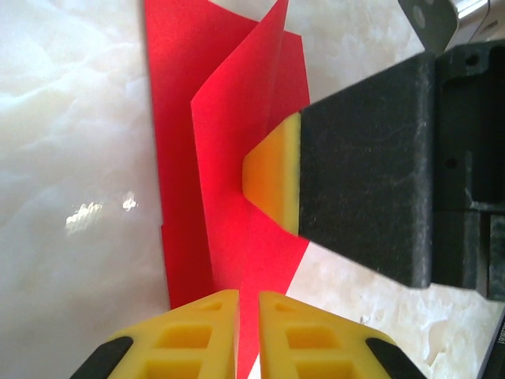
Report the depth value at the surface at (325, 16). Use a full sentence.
Along the camera's viewing axis, the surface at (325, 16) is 19.2 centimeters out.
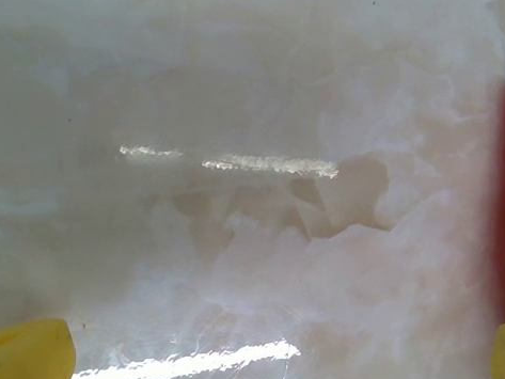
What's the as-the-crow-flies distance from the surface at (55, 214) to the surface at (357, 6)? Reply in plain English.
Straight-line distance, the surface at (55, 214) to the surface at (357, 6): 10.8 centimeters.
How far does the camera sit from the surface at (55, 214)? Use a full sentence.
The camera sees the surface at (55, 214) at a depth of 10.5 centimeters.
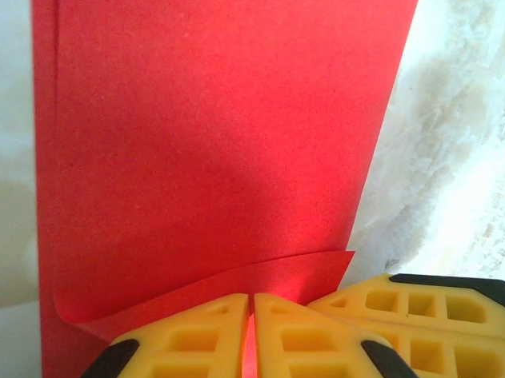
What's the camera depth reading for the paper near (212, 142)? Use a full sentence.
Seen from the camera, the paper near (212, 142) lies at a depth of 6.8 centimeters.
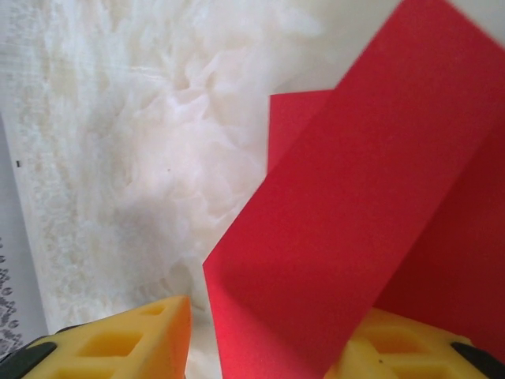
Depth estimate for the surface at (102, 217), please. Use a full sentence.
The camera sees the surface at (102, 217) at a depth of 24.8 centimeters.
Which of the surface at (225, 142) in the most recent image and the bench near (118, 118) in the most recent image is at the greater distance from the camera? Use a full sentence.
Of the two, the surface at (225, 142) in the most recent image and the bench near (118, 118) in the most recent image, the farther is the bench near (118, 118) in the most recent image.
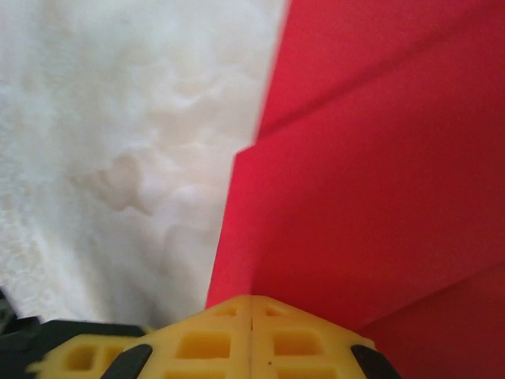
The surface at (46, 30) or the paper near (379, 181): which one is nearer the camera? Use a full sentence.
Checking the surface at (46, 30) against the paper near (379, 181), the one with less depth is the paper near (379, 181).
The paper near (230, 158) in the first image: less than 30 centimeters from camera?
yep
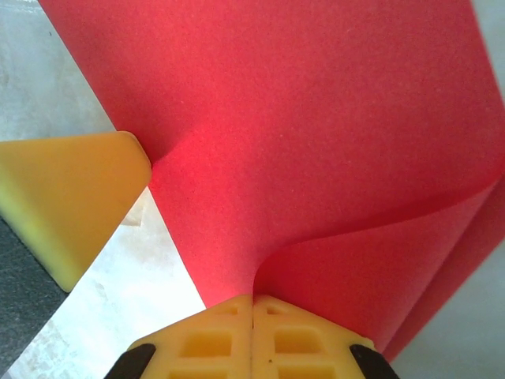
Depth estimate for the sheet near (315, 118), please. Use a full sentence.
In this image, the depth of the sheet near (315, 118) is roughly 6.4 centimeters.
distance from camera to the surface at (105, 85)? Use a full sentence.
The distance from the camera to the surface at (105, 85) is 10.0 centimeters.
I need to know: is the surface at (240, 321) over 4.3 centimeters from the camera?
yep
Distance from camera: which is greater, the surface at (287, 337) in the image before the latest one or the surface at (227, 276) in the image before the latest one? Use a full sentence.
Looking at the surface at (287, 337) in the image before the latest one and the surface at (227, 276) in the image before the latest one, the one further back is the surface at (227, 276) in the image before the latest one.
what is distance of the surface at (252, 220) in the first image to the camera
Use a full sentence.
Relative to the camera, the surface at (252, 220) in the first image sits at a depth of 14.1 centimeters.
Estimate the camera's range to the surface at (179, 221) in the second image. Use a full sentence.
The z-distance from the camera to the surface at (179, 221) in the second image is 11.8 centimeters.
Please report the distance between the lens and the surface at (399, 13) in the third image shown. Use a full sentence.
Seen from the camera, the surface at (399, 13) in the third image shown lies at a depth of 9.4 centimeters.
